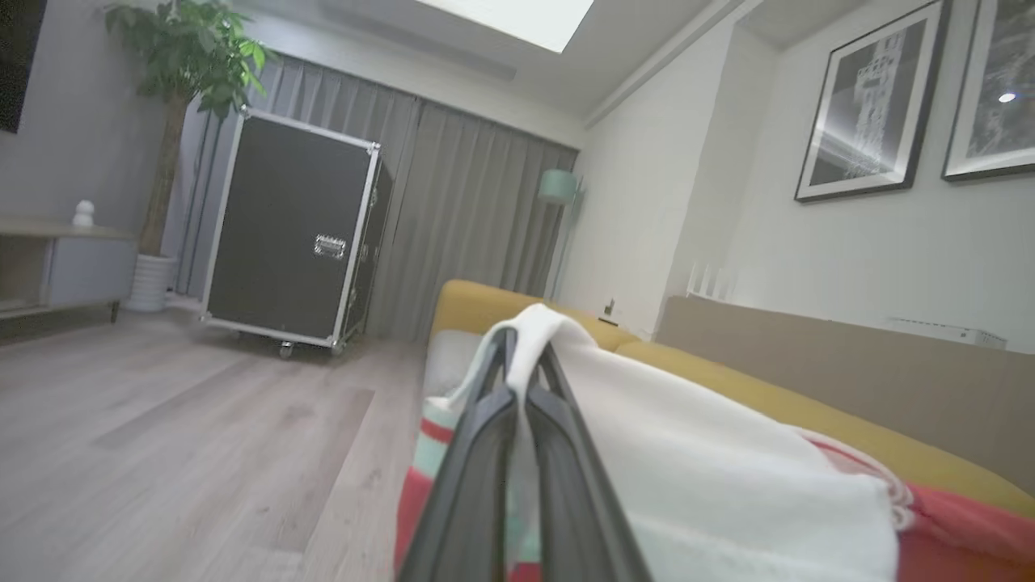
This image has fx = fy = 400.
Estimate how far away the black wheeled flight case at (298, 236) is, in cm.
219.0
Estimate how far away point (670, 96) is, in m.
2.18
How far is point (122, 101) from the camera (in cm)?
214.1
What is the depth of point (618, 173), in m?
2.64
